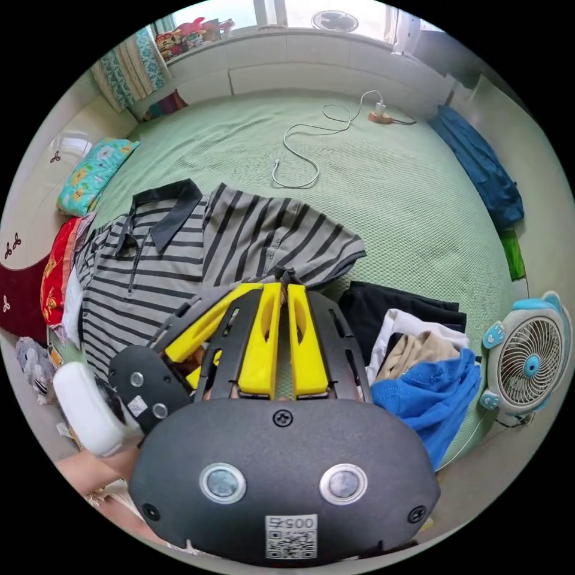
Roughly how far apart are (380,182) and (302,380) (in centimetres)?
43.5

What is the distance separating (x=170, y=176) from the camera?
1.153 feet

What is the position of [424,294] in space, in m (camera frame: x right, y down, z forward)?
(0.243, 0.008, 0.242)

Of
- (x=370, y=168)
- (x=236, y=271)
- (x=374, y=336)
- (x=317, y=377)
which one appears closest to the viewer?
(x=317, y=377)

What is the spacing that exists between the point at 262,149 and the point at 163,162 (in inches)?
14.66

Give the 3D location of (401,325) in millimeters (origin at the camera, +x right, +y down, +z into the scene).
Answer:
(132, 41, 167)

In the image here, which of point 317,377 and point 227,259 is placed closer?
point 317,377

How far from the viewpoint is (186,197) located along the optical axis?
29.0cm

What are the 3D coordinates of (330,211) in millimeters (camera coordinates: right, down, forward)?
(78, -148, 288)

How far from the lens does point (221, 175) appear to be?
0.342 metres

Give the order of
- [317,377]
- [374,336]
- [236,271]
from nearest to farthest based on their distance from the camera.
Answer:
[317,377], [374,336], [236,271]

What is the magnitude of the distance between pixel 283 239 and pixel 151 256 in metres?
0.282

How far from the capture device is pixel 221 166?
35.4 centimetres

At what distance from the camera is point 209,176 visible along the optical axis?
0.342 m

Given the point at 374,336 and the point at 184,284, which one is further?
the point at 184,284

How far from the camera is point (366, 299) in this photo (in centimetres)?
19.4

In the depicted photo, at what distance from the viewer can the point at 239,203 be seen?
25.6cm

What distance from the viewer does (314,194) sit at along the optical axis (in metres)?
0.302

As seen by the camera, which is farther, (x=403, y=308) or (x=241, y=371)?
(x=403, y=308)

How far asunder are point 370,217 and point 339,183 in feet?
0.352

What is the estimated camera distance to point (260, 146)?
14.55 inches

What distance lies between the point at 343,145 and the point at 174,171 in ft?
1.650

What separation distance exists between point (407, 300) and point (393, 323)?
4.5cm
